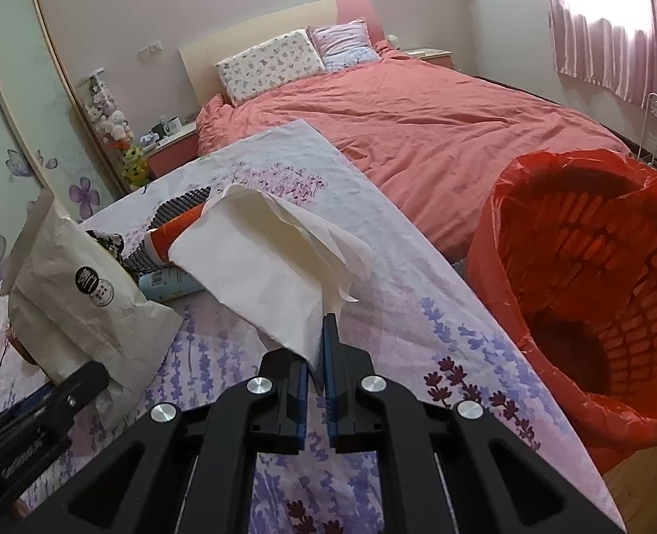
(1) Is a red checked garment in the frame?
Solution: No
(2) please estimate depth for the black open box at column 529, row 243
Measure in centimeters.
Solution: I'd need a view that shows the black open box, and this one doesn't.
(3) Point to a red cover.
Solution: column 418, row 131
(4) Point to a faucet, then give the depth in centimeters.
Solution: I can't spot any faucet.
